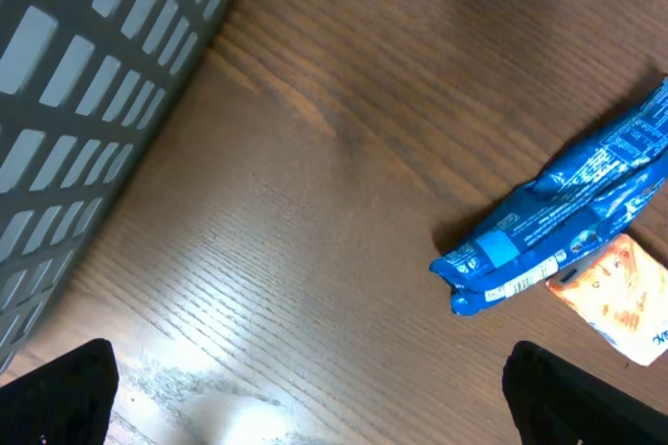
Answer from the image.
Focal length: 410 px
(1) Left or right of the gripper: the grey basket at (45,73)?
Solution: My answer: left.
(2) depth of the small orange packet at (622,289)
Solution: I'd say 9.9 inches.
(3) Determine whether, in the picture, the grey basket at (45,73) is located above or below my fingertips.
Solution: In the picture, the grey basket at (45,73) is above the fingertips.
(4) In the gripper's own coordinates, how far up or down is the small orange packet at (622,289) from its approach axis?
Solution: Move the gripper 3.1 inches down.
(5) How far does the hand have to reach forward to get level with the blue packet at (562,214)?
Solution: About 6.3 inches, forward only.
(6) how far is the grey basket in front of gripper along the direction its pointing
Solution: 2.7 inches along the approach axis.
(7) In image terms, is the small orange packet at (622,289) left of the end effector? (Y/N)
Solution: N
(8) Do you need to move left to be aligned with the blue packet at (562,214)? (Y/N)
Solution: N
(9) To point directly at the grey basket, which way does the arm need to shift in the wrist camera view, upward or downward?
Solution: Go up.
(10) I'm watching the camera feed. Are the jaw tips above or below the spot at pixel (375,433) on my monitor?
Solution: The jaw tips appear above the spot at pixel (375,433) in the camera image.
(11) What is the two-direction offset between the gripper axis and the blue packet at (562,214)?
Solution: It's 6.3 inches right and 1.5 inches down.
